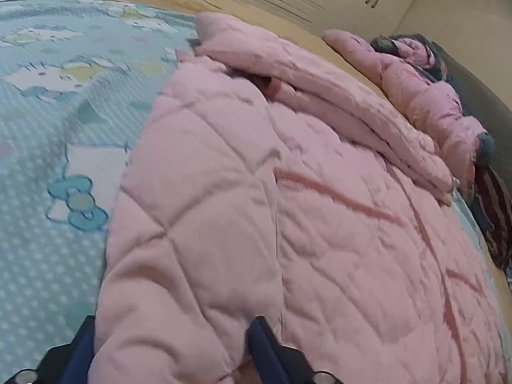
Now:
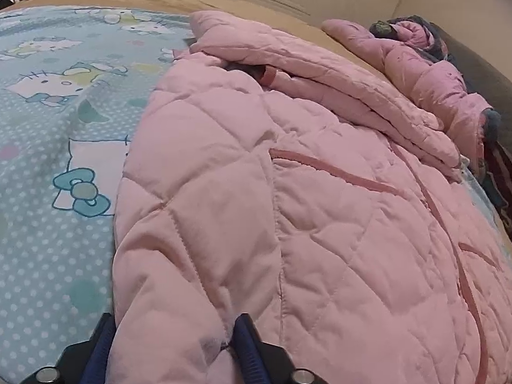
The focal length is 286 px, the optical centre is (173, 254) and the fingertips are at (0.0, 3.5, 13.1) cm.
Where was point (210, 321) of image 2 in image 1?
[209, 349]
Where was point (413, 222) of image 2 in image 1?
[407, 251]
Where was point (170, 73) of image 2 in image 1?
[175, 78]
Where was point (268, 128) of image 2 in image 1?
[273, 146]
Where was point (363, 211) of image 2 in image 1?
[361, 240]
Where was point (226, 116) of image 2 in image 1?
[232, 131]
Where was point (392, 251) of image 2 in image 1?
[387, 282]
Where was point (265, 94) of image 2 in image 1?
[269, 106]
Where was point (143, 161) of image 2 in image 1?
[144, 178]
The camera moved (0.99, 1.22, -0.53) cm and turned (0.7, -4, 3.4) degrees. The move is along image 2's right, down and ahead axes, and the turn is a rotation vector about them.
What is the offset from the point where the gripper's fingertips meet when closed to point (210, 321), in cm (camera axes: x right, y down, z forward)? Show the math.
Match in image 1: (209, 349)
Lens distortion: too large to triangulate
Depth by eye ~ 10.4 cm
Right of the camera = (x - centre x) * depth / focal length = (210 - 173) * 10.4 / 286 = 1.3 cm
Down from the camera = (y - centre y) * depth / focal length = (321 - 254) * 10.4 / 286 = 2.4 cm
From the fingertips = (right, down, depth) - fingertips = (1.3, 2.4, 10.4) - (0.0, 3.5, 13.1) = (1.3, -1.1, -2.7) cm
Is that point where the fingertips would close? maybe
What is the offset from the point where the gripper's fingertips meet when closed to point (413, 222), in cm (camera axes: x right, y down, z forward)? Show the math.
Match in image 1: (407, 251)
Lens distortion: noticeable, but triangulation still works here
With the camera's turn undone = (407, 251) rotated by (-0.7, 4, -3.4) degrees = (442, 239)
Parallax in x = 442 - 413 = 29 px
Pixels from centre = 442 - 173 = 269 px
Depth = (focal length * move right - pixels from centre * move ahead) / parallax = (286 * 0.99 - 269 * (-0.53)) / 29 = (283.14 - (-142.57)) / 29 = 425.71 / 29 = 14.7 cm
Right of the camera ~ 16.8 cm
Down from the camera ~ -2.2 cm
From the fingertips = (right, down, depth) - fingertips = (16.8, -2.2, 14.7) - (0.0, 3.5, 13.1) = (16.8, -5.7, 1.6) cm
Is that point where the fingertips would close? no
